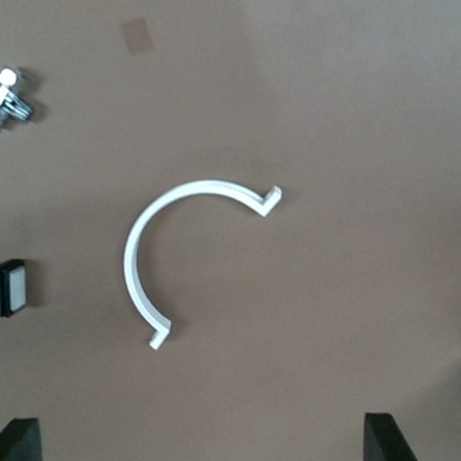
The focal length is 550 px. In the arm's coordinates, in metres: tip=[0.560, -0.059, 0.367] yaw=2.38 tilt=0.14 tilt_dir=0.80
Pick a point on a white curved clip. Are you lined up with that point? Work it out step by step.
White curved clip: pixel (209, 186)
Spot straight below the gripper: (229, 197)
Gap right in the picture: about -0.018 m
Gap up in the picture: about 0.013 m
Picture right, in the arm's axes = (cos(yaw), sin(yaw)) = (cos(2.38), sin(2.38)) = (-0.724, 0.690)
Picture up, in the arm's axes = (-sin(yaw), cos(yaw)) = (-0.690, -0.724)
Move = gap right * picture right + gap up * picture up = -0.018 * (-0.724, 0.690) + 0.013 * (-0.690, -0.724) = (0.004, -0.022) m
Goal = tip + move = (0.560, -0.059) + (0.004, -0.022) = (0.564, -0.081) m
Distance to move = sqrt(0.004^2 + (-0.022)^2) = 0.022 m
Lined up (within 0.02 m)? 0.022 >= 0.02, so no
